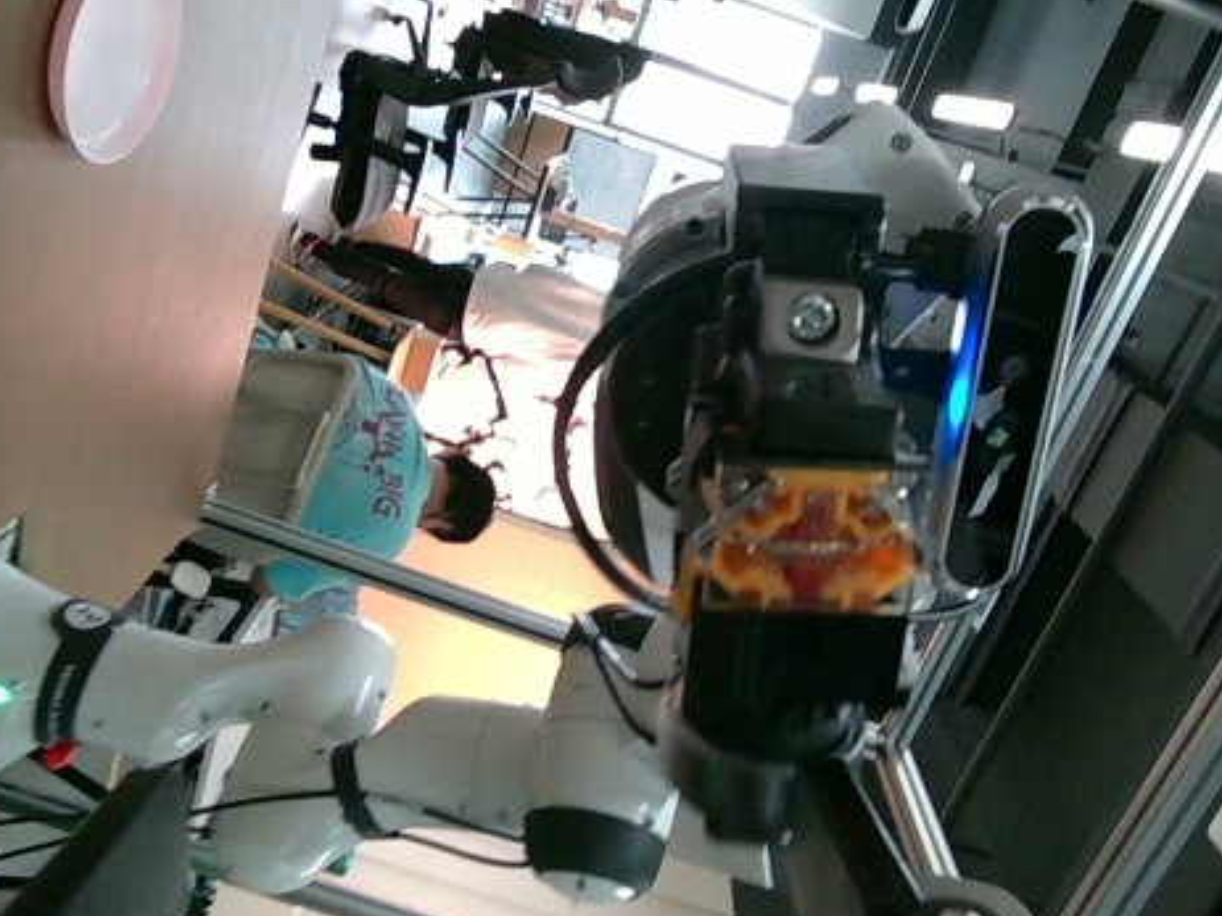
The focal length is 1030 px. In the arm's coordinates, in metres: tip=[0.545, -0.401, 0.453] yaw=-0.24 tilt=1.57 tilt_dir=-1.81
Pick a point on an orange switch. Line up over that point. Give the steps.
Orange switch: pixel (803, 545)
Spot straight below the gripper: left of the image
Error right in the image ~ 0.055 m
Error up in the image ~ 0.027 m
Image right, in the arm's axes = (cos(yaw), sin(yaw)) = (cos(-0.24), sin(-0.24)) = (0.971, -0.238)
Image up, in the arm's axes = (-sin(yaw), cos(yaw)) = (0.238, 0.971)
Move = error right * image right + error up * image up = 0.055 * (0.971, -0.238) + 0.027 * (0.238, 0.971) = (0.060, 0.013) m
Target = tip + move = (0.545, -0.401) + (0.060, 0.013) = (0.605, -0.388) m
Length of the move = sqrt(0.060**2 + 0.013**2) = 0.061 m
Lined up already (within 0.02 m)? 0.061 >= 0.02, so no
